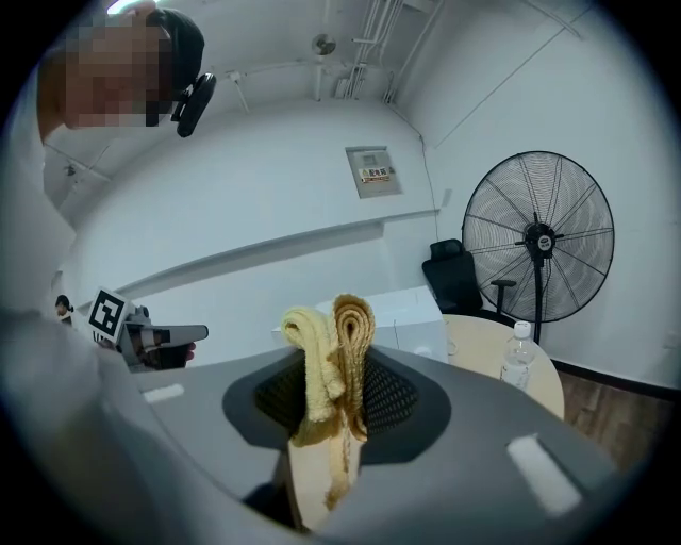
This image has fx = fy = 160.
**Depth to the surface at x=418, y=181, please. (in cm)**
about 142.1 cm

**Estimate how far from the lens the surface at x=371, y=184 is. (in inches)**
about 54.4 in

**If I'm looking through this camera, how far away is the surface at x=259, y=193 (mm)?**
about 1204 mm

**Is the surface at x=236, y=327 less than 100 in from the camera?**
yes

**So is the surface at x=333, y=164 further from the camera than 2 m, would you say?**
no

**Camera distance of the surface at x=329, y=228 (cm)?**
about 133.2 cm

